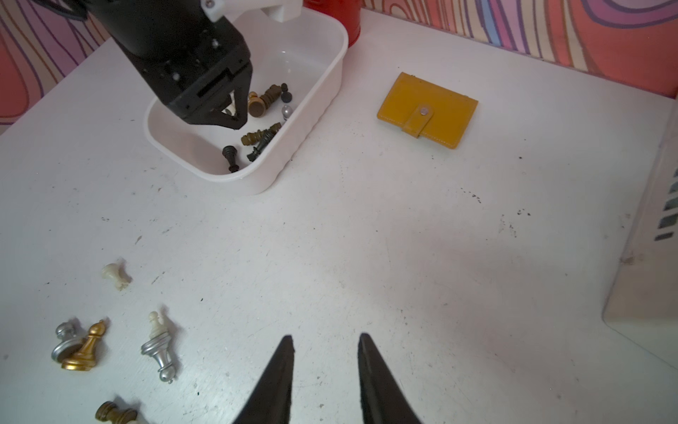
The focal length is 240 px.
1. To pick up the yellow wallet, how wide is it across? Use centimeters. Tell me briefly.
Close to 10.6 cm.
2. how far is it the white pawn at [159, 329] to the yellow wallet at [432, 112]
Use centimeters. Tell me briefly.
roughly 38.0 cm
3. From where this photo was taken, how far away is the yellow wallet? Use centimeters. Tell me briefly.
Close to 29.8 cm.
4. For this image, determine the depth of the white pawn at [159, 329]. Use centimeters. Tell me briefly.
23.8 cm, roughly.
